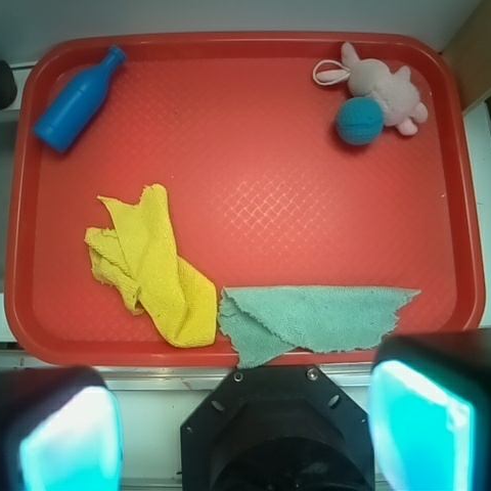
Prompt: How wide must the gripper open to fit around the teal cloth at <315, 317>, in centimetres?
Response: Maybe 5.4 centimetres.

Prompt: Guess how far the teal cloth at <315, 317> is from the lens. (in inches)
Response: 11.0 inches.

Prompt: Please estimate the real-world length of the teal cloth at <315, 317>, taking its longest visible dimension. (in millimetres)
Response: Approximately 151 millimetres.

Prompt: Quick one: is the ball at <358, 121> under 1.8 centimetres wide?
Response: No.

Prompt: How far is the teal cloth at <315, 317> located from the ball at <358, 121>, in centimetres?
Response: The distance is about 16.9 centimetres.

